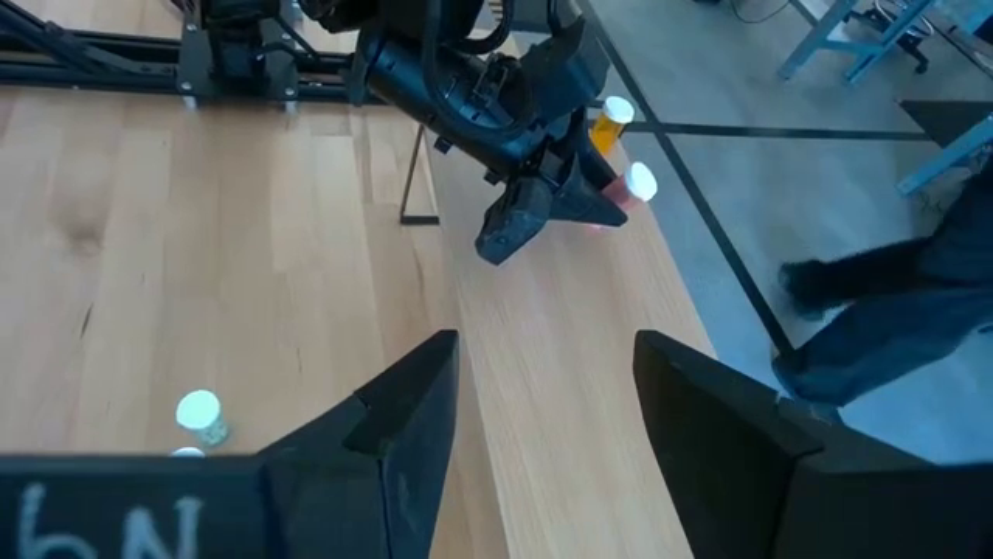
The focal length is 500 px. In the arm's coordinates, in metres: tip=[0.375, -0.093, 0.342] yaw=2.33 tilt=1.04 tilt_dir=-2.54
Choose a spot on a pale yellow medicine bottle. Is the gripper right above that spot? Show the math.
Pale yellow medicine bottle: pixel (615, 117)
Spot straight below the gripper: below the picture
Offset right in the picture ~ 0.128 m
Offset up in the picture ~ 0.317 m
Picture right, in the arm's axes = (cos(yaw), sin(yaw)) = (cos(2.33), sin(2.33)) = (-0.688, 0.725)
Picture up, in the arm's axes = (-sin(yaw), cos(yaw)) = (-0.725, -0.688)
Move = offset right * picture right + offset up * picture up = 0.128 * (-0.688, 0.725) + 0.317 * (-0.725, -0.688) = (-0.318, -0.125) m
New position = tip + move = (0.375, -0.093) + (-0.318, -0.125) = (0.057, -0.218) m
Length of the move = sqrt((-0.318)**2 + (-0.125)**2) = 0.342 m
Lined up (within 0.02 m)? 0.342 >= 0.02, so no
